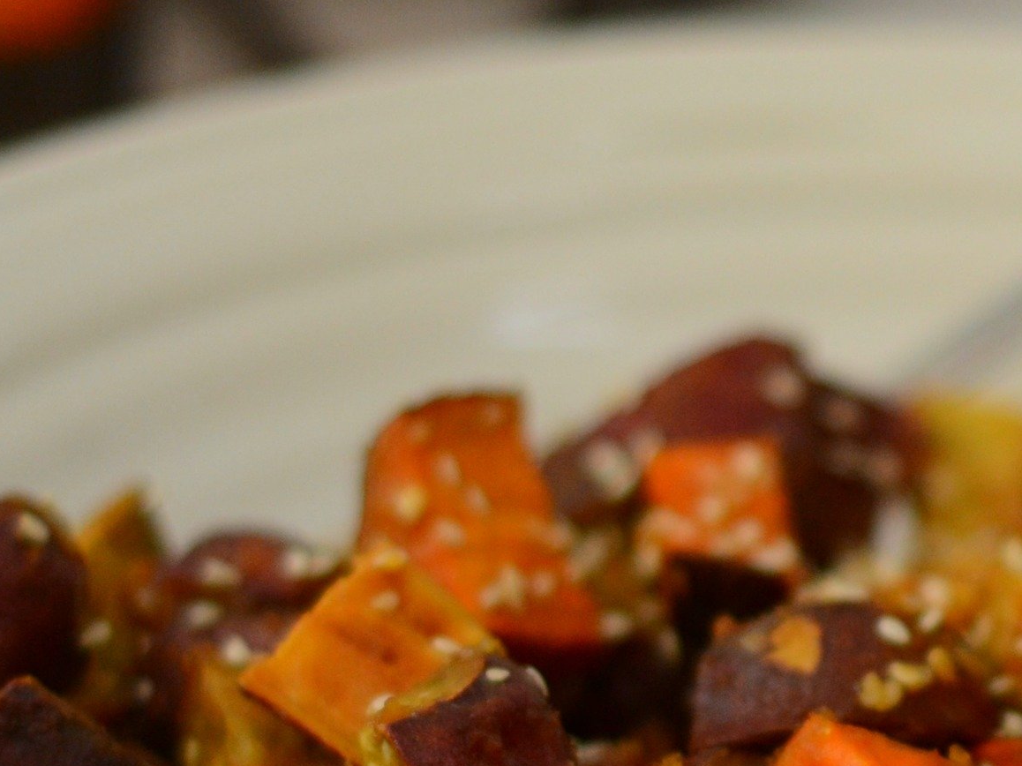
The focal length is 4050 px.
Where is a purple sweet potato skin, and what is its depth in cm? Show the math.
Position in the image: (747, 409)
Endpoints: (552, 449), (909, 449)
Size in the image = 909 − 552 = 357 px
Real size ≈ 3.8 cm
Depth = focal length × real size / size in the image = 4050 × 3.8 / 357 = 43.1 cm
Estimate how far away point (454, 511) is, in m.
0.401
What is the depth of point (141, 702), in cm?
39.0
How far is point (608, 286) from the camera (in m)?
0.489
